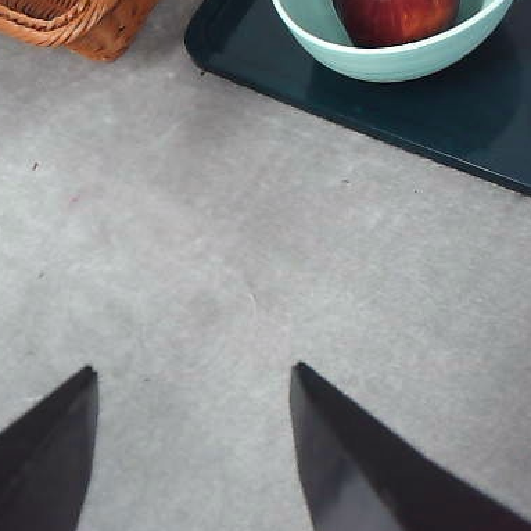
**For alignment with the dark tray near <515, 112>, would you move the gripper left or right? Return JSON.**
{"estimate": "right"}

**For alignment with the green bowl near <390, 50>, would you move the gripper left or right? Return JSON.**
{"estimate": "right"}

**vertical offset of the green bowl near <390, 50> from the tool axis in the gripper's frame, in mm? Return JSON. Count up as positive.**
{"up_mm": 48}

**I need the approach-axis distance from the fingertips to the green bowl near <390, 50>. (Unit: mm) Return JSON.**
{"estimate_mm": 181}

